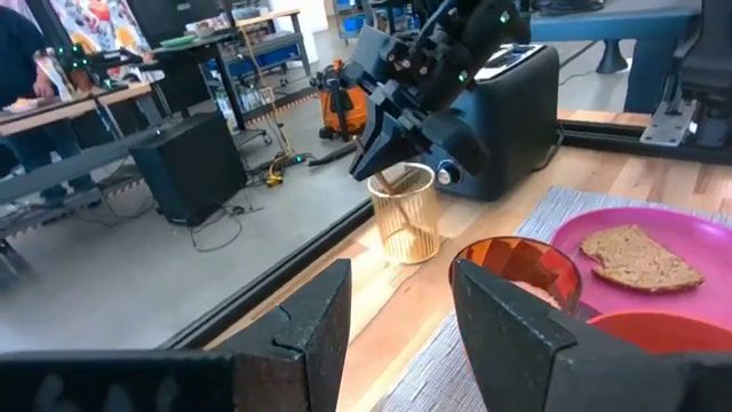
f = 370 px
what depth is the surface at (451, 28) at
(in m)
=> 0.32 meters
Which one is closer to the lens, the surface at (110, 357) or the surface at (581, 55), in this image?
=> The surface at (110, 357)
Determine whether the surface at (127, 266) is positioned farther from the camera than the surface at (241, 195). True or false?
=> False
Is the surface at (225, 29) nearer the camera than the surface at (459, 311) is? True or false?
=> False
